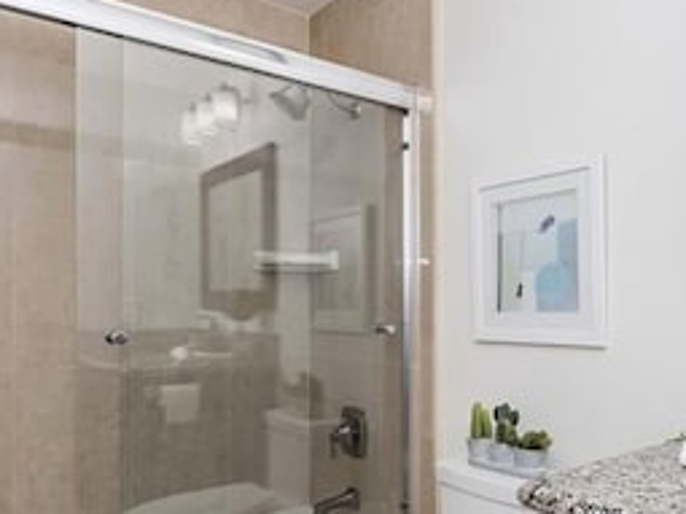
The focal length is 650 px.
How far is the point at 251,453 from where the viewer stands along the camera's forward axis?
7.15ft

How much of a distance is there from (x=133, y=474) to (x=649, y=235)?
5.24 feet

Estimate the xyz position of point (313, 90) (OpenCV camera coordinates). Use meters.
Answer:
(-0.05, -0.50, 2.15)

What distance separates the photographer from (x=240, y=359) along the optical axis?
2182 mm

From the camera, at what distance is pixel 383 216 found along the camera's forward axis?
7.25 feet

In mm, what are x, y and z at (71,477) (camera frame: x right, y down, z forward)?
(-783, 700, 2283)

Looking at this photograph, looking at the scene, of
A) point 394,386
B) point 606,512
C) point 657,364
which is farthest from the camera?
point 394,386

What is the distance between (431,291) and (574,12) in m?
0.92

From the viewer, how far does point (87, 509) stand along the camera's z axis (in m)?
2.25

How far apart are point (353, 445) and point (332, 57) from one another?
57.8 inches

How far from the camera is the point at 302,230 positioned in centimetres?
228

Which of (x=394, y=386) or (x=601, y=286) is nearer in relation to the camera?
(x=601, y=286)

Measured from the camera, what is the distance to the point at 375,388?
2171 mm

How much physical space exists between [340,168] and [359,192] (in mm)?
97

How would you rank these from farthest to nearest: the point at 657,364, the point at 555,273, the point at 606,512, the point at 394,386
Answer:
the point at 394,386 > the point at 555,273 > the point at 657,364 > the point at 606,512

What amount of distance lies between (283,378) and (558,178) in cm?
113

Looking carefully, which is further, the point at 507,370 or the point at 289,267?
the point at 289,267

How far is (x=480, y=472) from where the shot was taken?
1592 mm

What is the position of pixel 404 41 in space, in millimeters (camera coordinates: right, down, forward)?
(237, -701, 2247)

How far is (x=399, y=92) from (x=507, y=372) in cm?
95

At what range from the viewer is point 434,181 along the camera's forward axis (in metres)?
2.09

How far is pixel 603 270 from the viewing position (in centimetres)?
142
